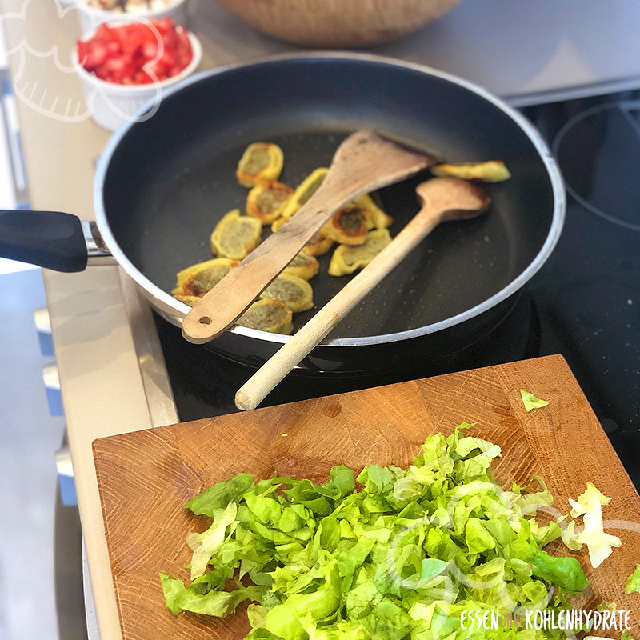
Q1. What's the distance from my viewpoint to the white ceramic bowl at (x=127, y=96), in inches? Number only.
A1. 33.8

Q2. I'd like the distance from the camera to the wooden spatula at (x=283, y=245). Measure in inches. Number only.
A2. 28.9

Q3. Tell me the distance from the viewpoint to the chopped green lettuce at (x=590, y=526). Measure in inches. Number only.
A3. 24.2

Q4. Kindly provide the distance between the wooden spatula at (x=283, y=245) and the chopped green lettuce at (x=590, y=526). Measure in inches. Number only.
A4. 10.3

